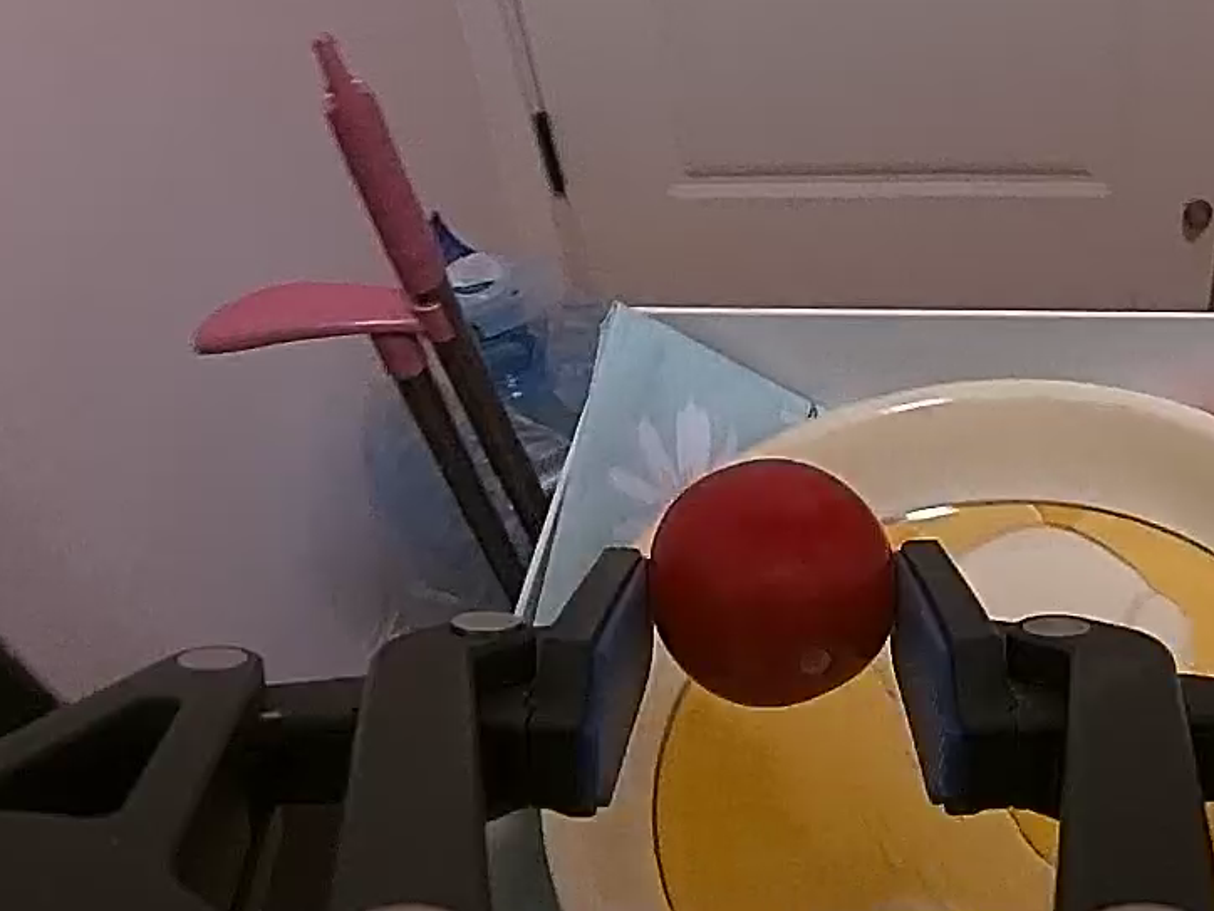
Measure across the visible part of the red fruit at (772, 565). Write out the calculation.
Actual size ≈ 3.0 cm
Edges: (772, 458), (772, 708)
Size in the image = 708 - 458 = 250 px
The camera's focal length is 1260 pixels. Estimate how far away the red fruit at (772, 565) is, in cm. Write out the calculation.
Distance = focal length × actual size / size in the image = 1260 × 3.0 / 250 = 15.1 cm
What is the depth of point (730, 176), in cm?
142.3
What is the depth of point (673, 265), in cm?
152.1
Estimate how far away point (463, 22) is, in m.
1.314
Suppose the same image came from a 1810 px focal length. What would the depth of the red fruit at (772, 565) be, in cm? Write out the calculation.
Distance = focal length × actual size / size in the image = 1810 × 3.0 / 250 = 21.7 cm
